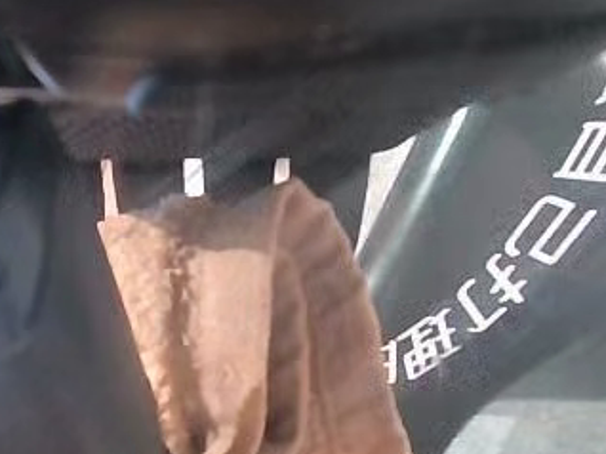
Estimate how far from the lens pixel (605,210) is. Round it.
About 22cm.

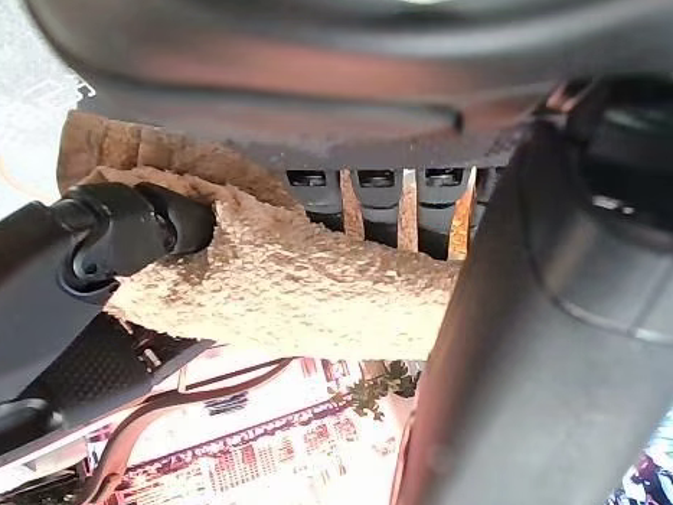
Estimate how far from the lens pixel (284,107) is. Round it.
About 7cm.

